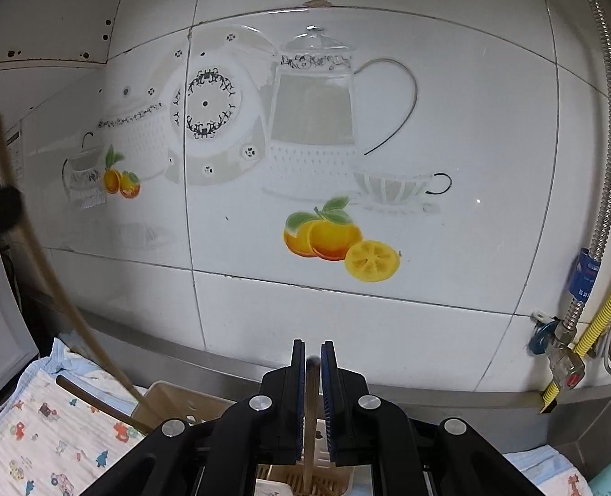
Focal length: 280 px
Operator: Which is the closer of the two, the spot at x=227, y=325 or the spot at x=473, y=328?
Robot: The spot at x=473, y=328
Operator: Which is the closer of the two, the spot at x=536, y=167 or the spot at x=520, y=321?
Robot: The spot at x=536, y=167
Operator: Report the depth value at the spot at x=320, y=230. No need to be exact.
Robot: 23 centimetres
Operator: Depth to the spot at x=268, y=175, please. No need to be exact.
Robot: 22 centimetres
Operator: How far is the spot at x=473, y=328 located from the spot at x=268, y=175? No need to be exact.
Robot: 24 centimetres
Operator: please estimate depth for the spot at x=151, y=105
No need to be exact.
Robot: 22 centimetres
